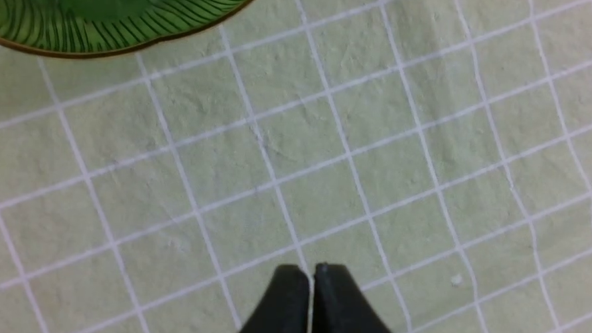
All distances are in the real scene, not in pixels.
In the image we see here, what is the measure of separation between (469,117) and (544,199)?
7.4 centimetres

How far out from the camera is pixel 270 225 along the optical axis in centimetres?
34.7

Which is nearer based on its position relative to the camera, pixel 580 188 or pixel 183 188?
pixel 183 188

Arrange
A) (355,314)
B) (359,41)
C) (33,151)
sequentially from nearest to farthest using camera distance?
(355,314)
(33,151)
(359,41)

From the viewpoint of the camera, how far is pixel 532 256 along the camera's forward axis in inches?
15.13

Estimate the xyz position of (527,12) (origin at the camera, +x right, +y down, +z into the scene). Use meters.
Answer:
(0.145, -0.097, 0.376)

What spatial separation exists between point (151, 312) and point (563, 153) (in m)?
0.272

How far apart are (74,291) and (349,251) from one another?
15.5cm

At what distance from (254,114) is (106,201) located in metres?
0.093

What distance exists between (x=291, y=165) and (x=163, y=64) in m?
0.091

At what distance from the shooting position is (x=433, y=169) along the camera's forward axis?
1.205 ft

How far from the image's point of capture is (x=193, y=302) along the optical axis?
13.34 inches

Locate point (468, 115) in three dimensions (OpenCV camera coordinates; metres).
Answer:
(0.107, -0.032, 0.370)

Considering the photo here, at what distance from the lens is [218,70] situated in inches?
13.21

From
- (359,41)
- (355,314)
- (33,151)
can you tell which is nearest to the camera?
(355,314)

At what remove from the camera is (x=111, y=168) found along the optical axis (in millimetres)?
325

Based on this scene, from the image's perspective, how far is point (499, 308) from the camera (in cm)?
38.1

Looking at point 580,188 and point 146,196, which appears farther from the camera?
point 580,188

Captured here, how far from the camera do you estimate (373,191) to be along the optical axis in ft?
1.179

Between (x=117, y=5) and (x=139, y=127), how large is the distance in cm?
6.7

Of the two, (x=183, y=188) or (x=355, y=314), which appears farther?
(x=183, y=188)

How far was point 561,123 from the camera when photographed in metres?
0.386

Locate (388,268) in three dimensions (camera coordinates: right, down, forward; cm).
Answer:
(5.6, 6.2, 36.3)
